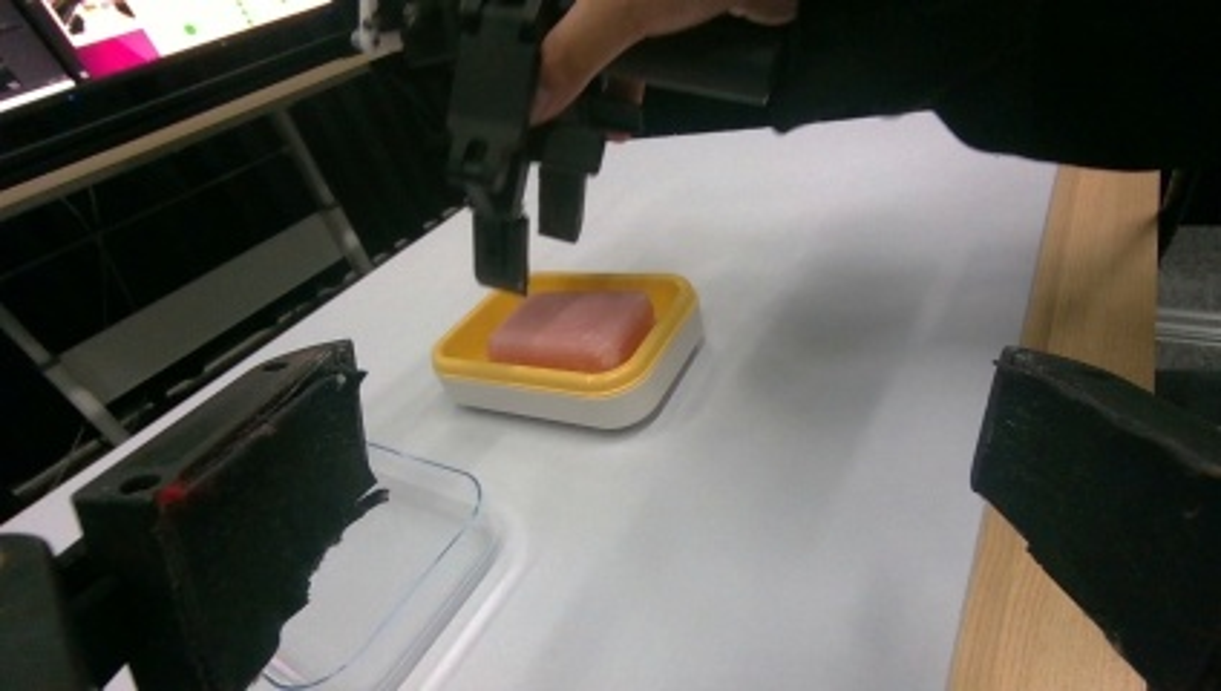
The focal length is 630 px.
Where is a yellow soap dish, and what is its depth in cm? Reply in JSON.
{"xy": [609, 398], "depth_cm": 27.9}
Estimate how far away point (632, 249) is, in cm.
45.9
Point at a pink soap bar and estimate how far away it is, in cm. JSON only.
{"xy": [574, 332], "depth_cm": 30.2}
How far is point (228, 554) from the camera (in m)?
0.065
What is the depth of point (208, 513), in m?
0.062
